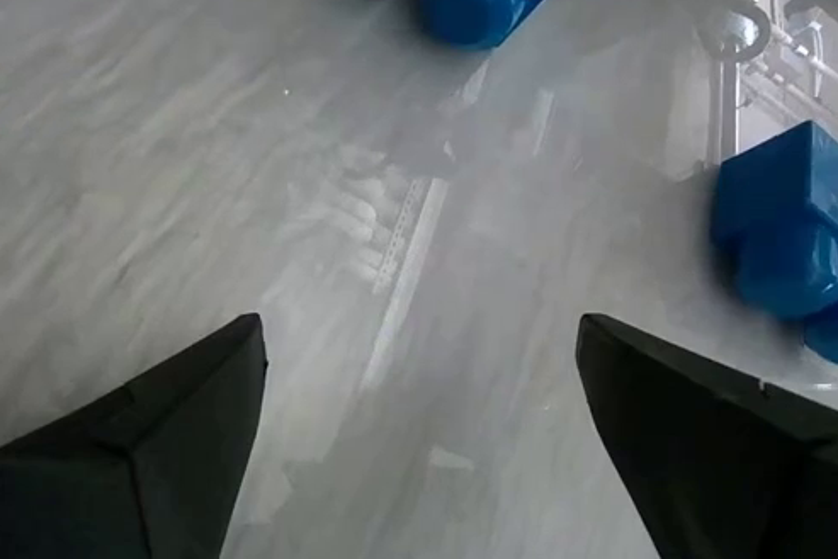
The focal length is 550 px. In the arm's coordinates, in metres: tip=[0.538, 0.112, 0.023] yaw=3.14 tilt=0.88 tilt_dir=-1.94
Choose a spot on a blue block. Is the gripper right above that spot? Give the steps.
Blue block: at (813, 221)
Going straight down, the gripper lands at: (384, 366)
Offset right in the picture ≈ 0.130 m
Offset up in the picture ≈ 0.050 m
Picture right, in the arm's axes = (cos(yaw), sin(yaw)) = (cos(3.14), sin(3.14)) = (-1.000, 0.002)
Picture up, in the arm's axes = (-sin(yaw), cos(yaw)) = (-0.002, -1.000)
Move = offset right * picture right + offset up * picture up = 0.130 * (-1.000, 0.002) + 0.050 * (-0.002, -1.000) = (-0.130, -0.050) m
Goal = tip + move = (0.538, 0.112) + (-0.130, -0.050) = (0.408, 0.062) m
Length of the move = sqrt((-0.130)^2 + (-0.050)^2) = 0.139 m
Lined up (within 0.02 m)? 0.139 >= 0.02, so no
